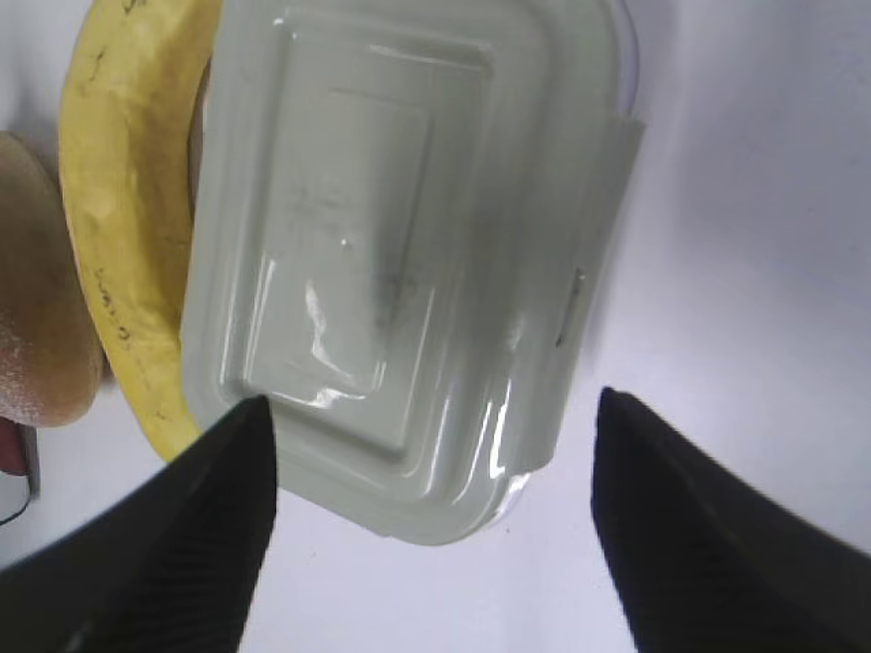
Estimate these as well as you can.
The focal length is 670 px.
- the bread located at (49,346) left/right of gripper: left
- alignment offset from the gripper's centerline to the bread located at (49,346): left by 0.136 meters; down by 0.042 meters
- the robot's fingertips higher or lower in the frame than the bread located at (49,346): lower
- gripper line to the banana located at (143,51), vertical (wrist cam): up by 0.057 meters
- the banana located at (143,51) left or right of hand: left
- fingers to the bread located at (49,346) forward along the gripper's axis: 0.119 meters
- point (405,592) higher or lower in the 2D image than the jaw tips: lower
